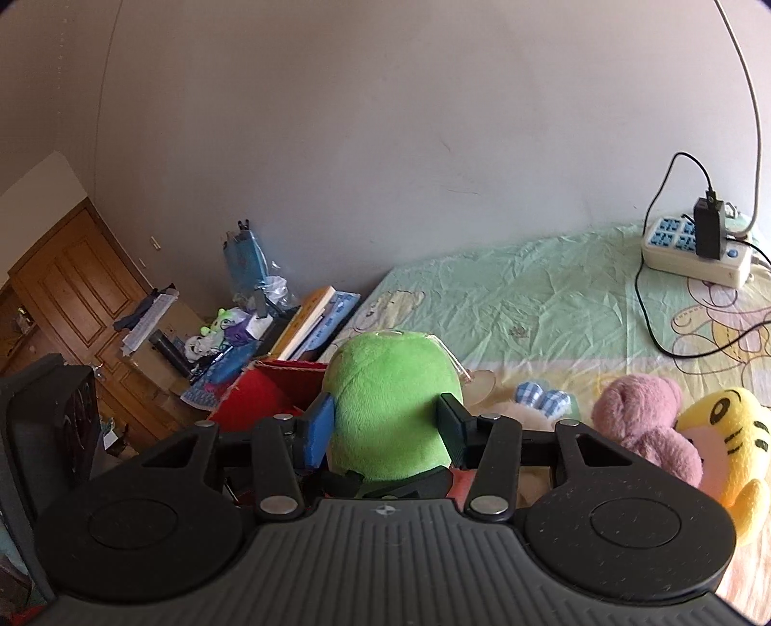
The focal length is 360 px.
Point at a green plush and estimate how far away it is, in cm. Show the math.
Location: (384, 379)
Edges: (388, 331), (398, 479)
Span in the image = sqrt((398 - 388)^2 + (479 - 331)^2) = 148 px
Physical span ≈ 6.2 cm
Distance from the camera = focal length * physical span / span in the image = 360 * 6.2 / 148 = 15.1 cm
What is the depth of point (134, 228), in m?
1.703
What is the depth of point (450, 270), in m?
0.704
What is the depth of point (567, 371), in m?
0.374
